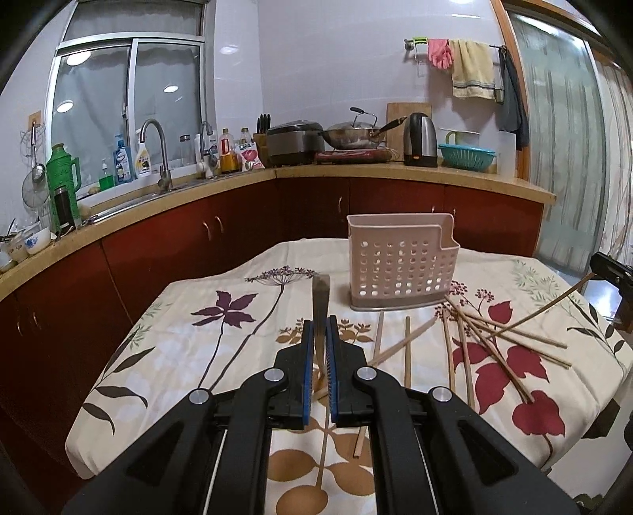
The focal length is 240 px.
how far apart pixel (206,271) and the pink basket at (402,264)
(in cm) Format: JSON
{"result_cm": 69.6}
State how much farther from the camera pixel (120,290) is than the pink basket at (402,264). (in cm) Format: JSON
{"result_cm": 19.2}
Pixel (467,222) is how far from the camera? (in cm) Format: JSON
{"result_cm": 70.1}
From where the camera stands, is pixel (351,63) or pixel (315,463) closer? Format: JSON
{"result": "pixel (315,463)"}
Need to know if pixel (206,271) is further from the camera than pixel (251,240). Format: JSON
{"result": false}
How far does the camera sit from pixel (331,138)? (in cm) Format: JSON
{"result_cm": 101.8}
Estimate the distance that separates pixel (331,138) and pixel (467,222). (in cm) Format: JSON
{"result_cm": 70.6}
